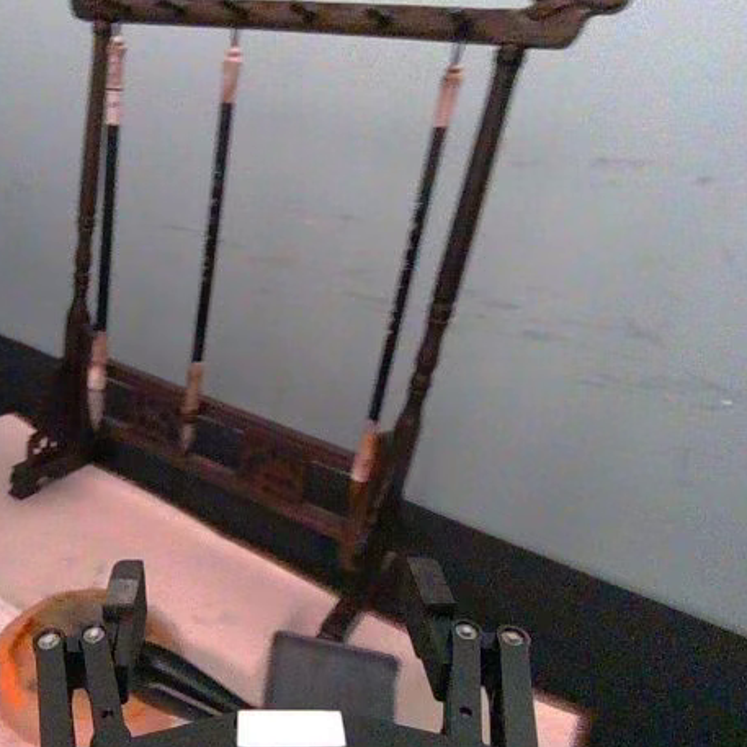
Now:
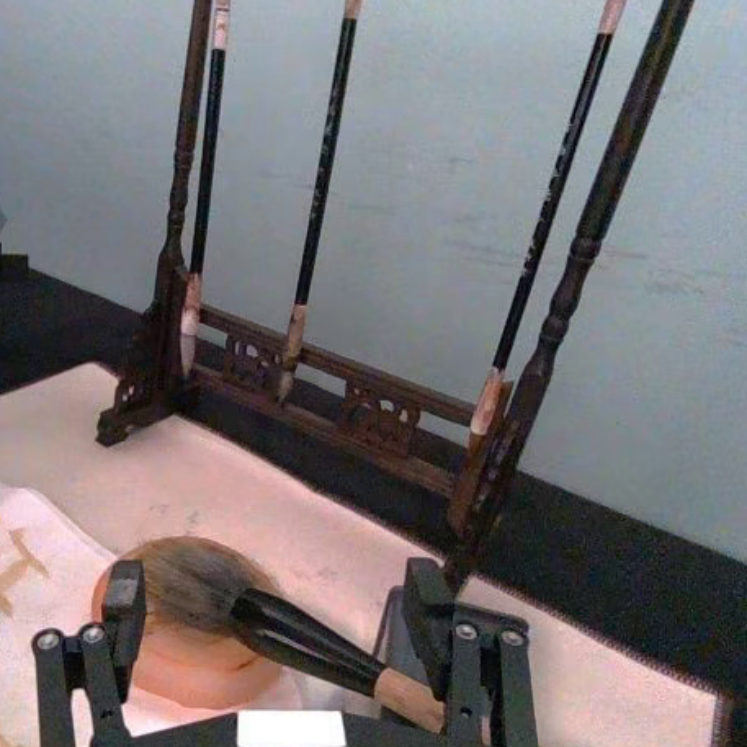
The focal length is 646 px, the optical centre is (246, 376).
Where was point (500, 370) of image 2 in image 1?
[376, 421]
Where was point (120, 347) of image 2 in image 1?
[35, 398]
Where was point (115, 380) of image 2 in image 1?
[28, 433]
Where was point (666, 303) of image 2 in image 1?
[534, 350]
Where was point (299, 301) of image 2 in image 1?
[196, 359]
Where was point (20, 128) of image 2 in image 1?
out of view
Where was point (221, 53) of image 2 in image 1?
[115, 128]
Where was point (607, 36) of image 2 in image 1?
[442, 129]
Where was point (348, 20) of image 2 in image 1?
[226, 104]
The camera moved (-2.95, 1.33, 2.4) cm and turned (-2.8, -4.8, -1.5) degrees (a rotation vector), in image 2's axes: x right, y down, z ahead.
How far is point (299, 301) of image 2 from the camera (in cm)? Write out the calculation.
Match in image 1: (196, 359)
Lens distortion: small
Corrected for the turn = (196, 359) rotated by (2.8, 4.8, 1.5) degrees = (251, 327)
Shift in x = 251 - 299 = -48 px
Pixels from centre = 251 - 246 = 5 px
Depth = (focal length * move right - pixels from centre * move ahead) / shift = (646 * (-2.95) - 5 * 2.4) / (-48) = (-1905.7 - 12) / (-48) = -1917.7 / (-48) = 40.0 cm
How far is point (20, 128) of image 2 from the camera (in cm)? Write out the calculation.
Match in image 1: out of view, so can't triangulate
Estimated depth ≈ 77.8 cm
